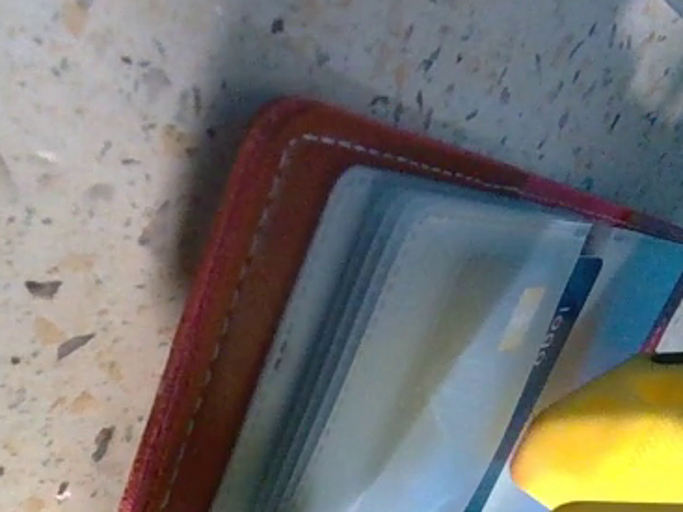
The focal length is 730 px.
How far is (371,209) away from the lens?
77 mm

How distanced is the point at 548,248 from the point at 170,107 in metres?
0.07

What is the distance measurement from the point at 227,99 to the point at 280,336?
2.5 centimetres

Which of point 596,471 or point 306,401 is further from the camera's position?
point 596,471

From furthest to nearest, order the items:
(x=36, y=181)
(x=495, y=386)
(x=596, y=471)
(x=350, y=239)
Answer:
(x=596, y=471), (x=495, y=386), (x=350, y=239), (x=36, y=181)

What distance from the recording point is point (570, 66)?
0.11 m

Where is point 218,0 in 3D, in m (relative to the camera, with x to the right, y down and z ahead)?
(-0.011, -0.022, 0.062)

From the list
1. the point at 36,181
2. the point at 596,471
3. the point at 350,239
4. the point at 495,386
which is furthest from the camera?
the point at 596,471

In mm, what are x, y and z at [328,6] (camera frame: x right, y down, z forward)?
(-1, -24, 72)

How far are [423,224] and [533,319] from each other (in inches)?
1.74

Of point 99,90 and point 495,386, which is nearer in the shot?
point 99,90

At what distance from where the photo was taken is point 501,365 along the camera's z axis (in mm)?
116

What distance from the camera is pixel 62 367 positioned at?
0.219ft

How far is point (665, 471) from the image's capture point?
0.446ft

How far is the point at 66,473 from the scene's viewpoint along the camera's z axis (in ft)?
0.24

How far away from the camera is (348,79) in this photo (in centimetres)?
7.8

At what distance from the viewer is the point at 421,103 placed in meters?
0.09

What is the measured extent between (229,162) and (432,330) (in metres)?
0.04

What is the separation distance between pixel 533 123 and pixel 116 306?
71 millimetres

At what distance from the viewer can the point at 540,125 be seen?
114mm

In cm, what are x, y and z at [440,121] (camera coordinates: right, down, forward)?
(1.2, -1.7, 9.4)

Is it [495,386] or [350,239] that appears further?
[495,386]

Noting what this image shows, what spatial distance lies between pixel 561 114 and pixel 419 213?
4.7cm
